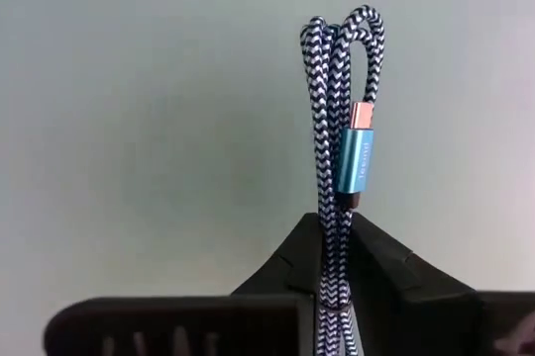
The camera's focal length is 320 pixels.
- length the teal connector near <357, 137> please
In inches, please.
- 0.7 inches
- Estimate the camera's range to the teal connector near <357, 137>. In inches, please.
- 3.3 inches
